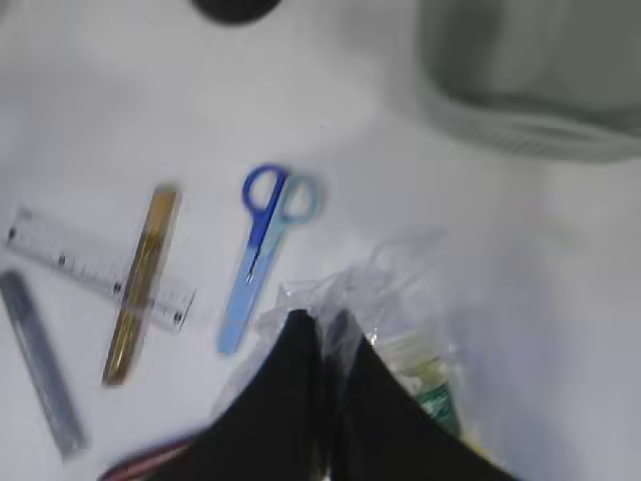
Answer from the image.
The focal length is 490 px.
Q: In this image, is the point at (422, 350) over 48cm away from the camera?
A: nope
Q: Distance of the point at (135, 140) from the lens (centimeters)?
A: It's roughly 35.2cm from the lens.
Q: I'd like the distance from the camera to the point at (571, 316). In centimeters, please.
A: Approximately 29.4cm.
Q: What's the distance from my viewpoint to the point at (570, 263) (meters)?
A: Depth: 0.297m.
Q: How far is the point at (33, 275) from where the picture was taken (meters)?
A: Its depth is about 0.353m.
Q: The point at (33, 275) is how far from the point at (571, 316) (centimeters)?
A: The distance is about 35.9cm.
